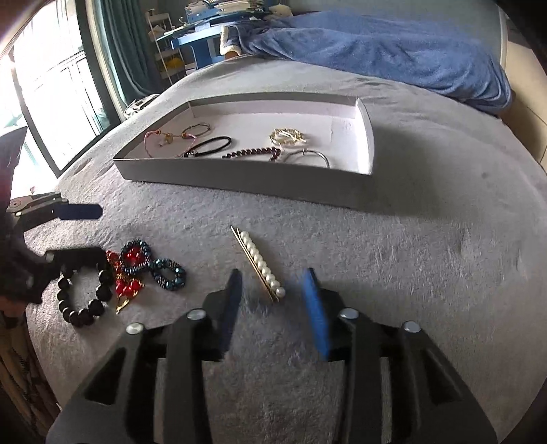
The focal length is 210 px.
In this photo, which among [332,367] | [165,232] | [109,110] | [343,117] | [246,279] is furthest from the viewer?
[109,110]

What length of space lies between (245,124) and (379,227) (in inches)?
9.20

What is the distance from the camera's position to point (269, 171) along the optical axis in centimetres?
15.7

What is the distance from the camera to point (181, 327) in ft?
0.216

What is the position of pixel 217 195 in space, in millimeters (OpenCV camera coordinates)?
(-49, -27, 190)

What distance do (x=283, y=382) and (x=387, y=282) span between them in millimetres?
89

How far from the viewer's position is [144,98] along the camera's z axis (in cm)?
136.6

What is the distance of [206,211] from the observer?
6.99 inches

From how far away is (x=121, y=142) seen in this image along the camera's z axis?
1.073 ft

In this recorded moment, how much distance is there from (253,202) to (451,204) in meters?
0.199

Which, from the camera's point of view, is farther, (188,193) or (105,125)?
(105,125)

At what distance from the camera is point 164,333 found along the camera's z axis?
6.6 cm

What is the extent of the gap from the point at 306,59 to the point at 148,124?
0.737 metres

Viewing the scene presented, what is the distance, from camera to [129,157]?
232 mm

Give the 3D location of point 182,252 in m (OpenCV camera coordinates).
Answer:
(-0.069, 0.022, 0.152)

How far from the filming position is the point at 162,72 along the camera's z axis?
1499 millimetres

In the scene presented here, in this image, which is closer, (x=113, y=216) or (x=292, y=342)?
(x=292, y=342)

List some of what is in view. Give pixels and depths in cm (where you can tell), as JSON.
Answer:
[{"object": "pearl clip", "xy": [261, 265], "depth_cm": 13.5}, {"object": "pink cord", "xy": [160, 143]}, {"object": "silver hoop", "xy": [308, 157]}, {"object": "black band", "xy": [213, 145]}, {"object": "dark bead string", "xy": [252, 152]}, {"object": "blue blanket", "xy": [393, 51]}]
